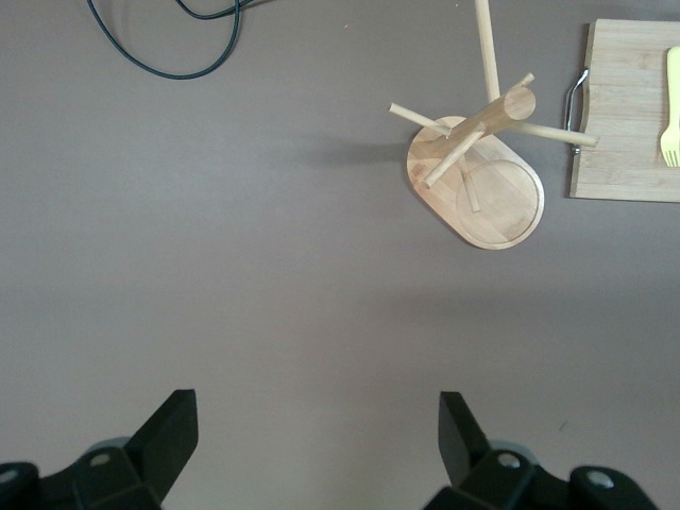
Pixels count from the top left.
(1) In this picture, how far from the camera is the spot at pixel 590,391?
[a] 118.8 cm
[b] 64.2 cm
[c] 219.9 cm
Solution: b
(2) Measure the straight-line distance from the spot at pixel 290,155 to the spot at pixel 82,311.
[a] 159.4 cm
[b] 39.9 cm
[c] 79.8 cm
[d] 20.0 cm
Solution: b
(3) Less than 30 cm from the camera: is that where the spot at pixel 290,155 is?
[a] No
[b] Yes
Solution: a
(4) Calculate the distance from the spot at pixel 644,164 to the spot at pixel 70,380.
[a] 184.9 cm
[b] 91.8 cm
Solution: b
(5) In this picture, how far from the camera is the spot at pixel 82,311?
[a] 62.7 cm
[b] 605.0 cm
[c] 133.4 cm
[d] 284.1 cm
Solution: a
(6) camera to the spot at pixel 241,175 distance pls
[a] 59.8 cm
[b] 28.3 cm
Solution: a
